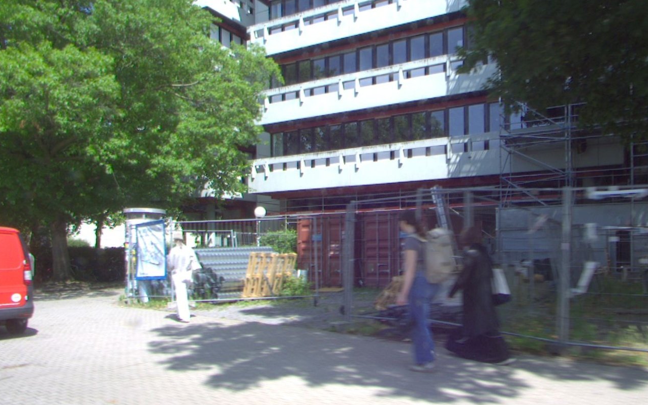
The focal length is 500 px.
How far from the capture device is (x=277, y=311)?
1097cm

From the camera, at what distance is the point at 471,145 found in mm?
27327

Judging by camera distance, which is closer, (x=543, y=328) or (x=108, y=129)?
(x=543, y=328)

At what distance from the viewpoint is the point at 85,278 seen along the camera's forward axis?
22537 millimetres

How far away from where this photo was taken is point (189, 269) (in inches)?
385

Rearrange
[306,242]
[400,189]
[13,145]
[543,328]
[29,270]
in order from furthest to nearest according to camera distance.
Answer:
[400,189], [13,145], [306,242], [29,270], [543,328]

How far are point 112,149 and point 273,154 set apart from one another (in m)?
18.7

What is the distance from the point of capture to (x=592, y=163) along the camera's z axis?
77.8 feet

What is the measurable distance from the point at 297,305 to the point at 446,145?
18.6 meters

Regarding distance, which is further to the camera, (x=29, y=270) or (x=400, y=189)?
(x=400, y=189)

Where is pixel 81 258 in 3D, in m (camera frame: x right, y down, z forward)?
(-11.79, 2.74, 26.01)

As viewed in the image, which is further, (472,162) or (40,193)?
(472,162)

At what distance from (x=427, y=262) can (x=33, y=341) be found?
650cm

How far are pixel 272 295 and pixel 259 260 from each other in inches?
42.8

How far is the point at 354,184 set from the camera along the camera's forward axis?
3140 centimetres

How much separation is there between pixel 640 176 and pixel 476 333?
74.2 ft

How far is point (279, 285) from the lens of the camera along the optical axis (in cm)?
1404

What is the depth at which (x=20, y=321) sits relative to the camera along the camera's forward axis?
28.2 ft

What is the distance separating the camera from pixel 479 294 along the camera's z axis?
5439 millimetres

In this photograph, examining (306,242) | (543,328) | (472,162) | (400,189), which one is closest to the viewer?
(543,328)

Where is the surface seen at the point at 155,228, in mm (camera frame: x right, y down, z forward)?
(-4156, 652, 13070)

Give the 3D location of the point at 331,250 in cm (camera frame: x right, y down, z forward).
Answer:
(27, 163, 1774)

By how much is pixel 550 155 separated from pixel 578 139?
153 centimetres
